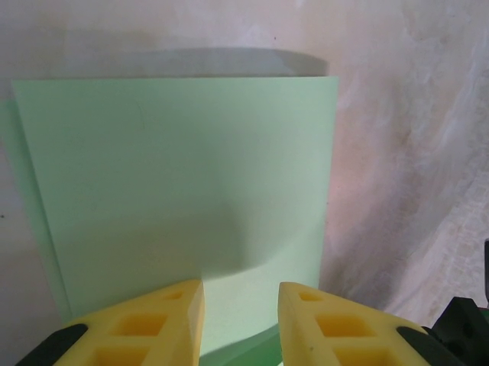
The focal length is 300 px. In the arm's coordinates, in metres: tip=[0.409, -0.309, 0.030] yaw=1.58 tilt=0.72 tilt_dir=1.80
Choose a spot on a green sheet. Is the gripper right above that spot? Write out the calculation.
Green sheet: pixel (172, 181)
Going straight down, the gripper lands at: (224, 281)
Error right in the picture ~ -0.017 m
Error up in the picture ~ 0.038 m
Picture right, in the arm's axes = (cos(yaw), sin(yaw)) = (cos(1.58), sin(1.58)) = (-0.009, 1.000)
Picture up, in the arm's axes = (-sin(yaw), cos(yaw)) = (-1.000, -0.009)
Move = error right * picture right + error up * picture up = -0.017 * (-0.009, 1.000) + 0.038 * (-1.000, -0.009) = (-0.038, -0.017) m
Target = tip + move = (0.409, -0.309) + (-0.038, -0.017) = (0.371, -0.326) m
Length of the move = sqrt((-0.038)**2 + (-0.017)**2) = 0.042 m
Lined up (within 0.02 m)? 0.042 >= 0.02, so no
